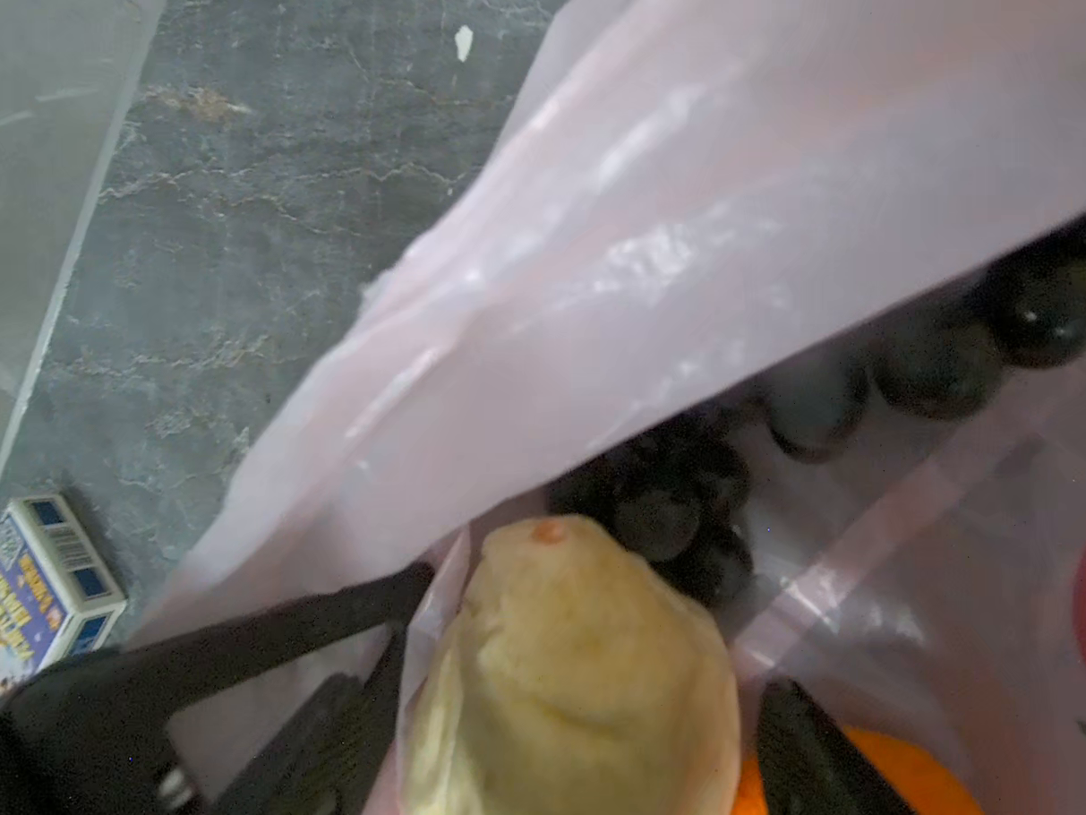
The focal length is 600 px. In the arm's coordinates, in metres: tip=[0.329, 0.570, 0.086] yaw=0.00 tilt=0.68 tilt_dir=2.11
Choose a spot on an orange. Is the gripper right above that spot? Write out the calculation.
Orange: pixel (937, 793)
Spot straight below the gripper: (574, 684)
Gap right in the picture ≈ 0.060 m
Gap up in the picture ≈ -0.028 m
Picture right, in the arm's axes = (cos(yaw), sin(yaw)) = (cos(0.00), sin(0.00)) = (1.000, 0.000)
Picture up, in the arm's axes = (-sin(yaw), cos(yaw)) = (0.000, 1.000)
Move = gap right × picture right + gap up × picture up = 0.060 × (1.000, 0.000) + (-0.028) × (0.000, 1.000) = (0.060, -0.028) m
New position = tip + move = (0.329, 0.570) + (0.060, -0.028) = (0.389, 0.542) m
Length of the move = √(0.060² + (-0.028)²) = 0.066 m
Lined up (within 0.02 m)? 0.066 ≥ 0.02, so no
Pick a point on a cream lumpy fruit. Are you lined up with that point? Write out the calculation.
Cream lumpy fruit: pixel (577, 705)
Spot straight below the gripper: (574, 684)
Gap right in the picture ≈ 0.001 m
Gap up in the picture ≈ -0.003 m
Picture right, in the arm's axes = (cos(yaw), sin(yaw)) = (cos(0.00), sin(0.00)) = (1.000, 0.000)
Picture up, in the arm's axes = (-sin(yaw), cos(yaw)) = (0.000, 1.000)
Move = gap right × picture right + gap up × picture up = 0.001 × (1.000, 0.000) + (-0.003) × (0.000, 1.000) = (0.001, -0.003) m
New position = tip + move = (0.329, 0.570) + (0.001, -0.003) = (0.330, 0.567) m
Length of the move = √(0.001² + (-0.003)²) = 0.003 m
Lined up (within 0.02 m)? 0.003 < 0.02, so yes
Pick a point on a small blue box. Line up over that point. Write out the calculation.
Small blue box: pixel (29, 603)
Spot straight below the gripper: (574, 684)
Gap right in the picture ≈ -0.240 m
Gap up in the picture ≈ -0.021 m, after correcting for the viewing angle (in raw pixels, the point is above the landing spot)
Picture right, in the arm's axes = (cos(yaw), sin(yaw)) = (cos(0.00), sin(0.00)) = (1.000, 0.000)
Picture up, in the arm's axes = (-sin(yaw), cos(yaw)) = (0.000, 1.000)
Move = gap right × picture right + gap up × picture up = -0.240 × (1.000, 0.000) + (-0.021) × (0.000, 1.000) = (-0.240, -0.021) m
New position = tip + move = (0.329, 0.570) + (-0.240, -0.021) = (0.089, 0.549) m
Length of the move = √((-0.240)² + (-0.021)²) = 0.241 m
Lined up before moving (within 0.02 m)? 0.241 ≥ 0.02, so no
